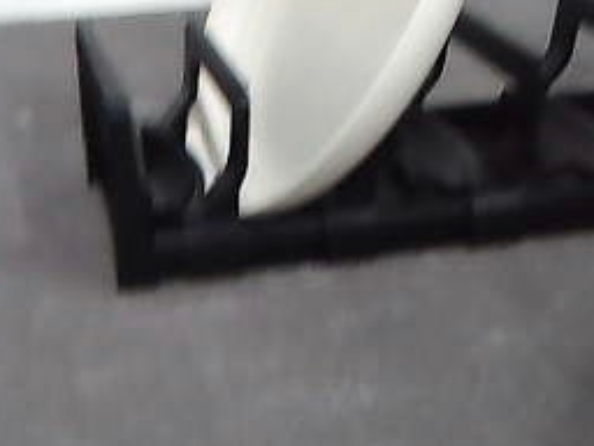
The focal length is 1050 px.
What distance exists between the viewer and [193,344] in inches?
15.17

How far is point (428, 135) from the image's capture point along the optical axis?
0.506 meters

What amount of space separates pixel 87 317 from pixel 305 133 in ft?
0.389

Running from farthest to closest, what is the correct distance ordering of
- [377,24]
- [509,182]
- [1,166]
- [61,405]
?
[1,166], [509,182], [377,24], [61,405]

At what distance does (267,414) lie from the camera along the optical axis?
35.0 cm

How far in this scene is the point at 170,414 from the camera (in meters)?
0.348

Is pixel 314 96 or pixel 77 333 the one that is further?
pixel 314 96

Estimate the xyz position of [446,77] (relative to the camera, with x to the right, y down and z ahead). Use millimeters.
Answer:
(87, -85, 647)

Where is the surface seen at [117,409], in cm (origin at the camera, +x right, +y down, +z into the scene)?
(-6.0, 6.3, 34.9)

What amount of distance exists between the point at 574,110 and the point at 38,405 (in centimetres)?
30.4

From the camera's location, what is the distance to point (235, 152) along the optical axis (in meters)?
0.428

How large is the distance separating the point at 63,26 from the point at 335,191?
34.3 centimetres

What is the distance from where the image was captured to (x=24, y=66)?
0.651 metres

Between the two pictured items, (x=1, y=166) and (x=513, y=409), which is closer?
(x=513, y=409)

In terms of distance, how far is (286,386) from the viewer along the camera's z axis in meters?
0.364

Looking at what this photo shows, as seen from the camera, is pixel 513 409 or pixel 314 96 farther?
pixel 314 96

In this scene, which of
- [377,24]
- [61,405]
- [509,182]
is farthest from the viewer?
[509,182]

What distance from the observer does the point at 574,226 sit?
1.546 feet

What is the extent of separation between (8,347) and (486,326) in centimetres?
17.8

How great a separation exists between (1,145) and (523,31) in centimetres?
36.6

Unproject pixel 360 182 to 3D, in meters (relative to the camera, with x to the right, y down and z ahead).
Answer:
(0.028, -0.018, 0.469)

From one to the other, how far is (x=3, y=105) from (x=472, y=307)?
31.1 centimetres

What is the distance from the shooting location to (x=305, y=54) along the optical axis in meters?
0.473
